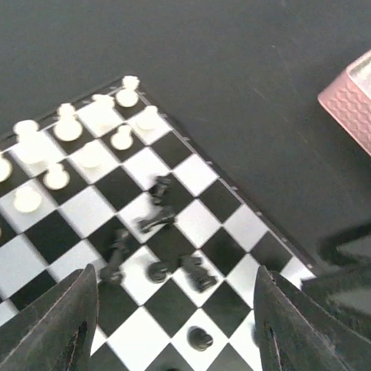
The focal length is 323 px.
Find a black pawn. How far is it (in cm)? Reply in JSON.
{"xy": [198, 336], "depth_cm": 22.5}
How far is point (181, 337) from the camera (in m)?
0.228
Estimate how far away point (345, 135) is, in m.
0.393
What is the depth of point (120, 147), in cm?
27.9
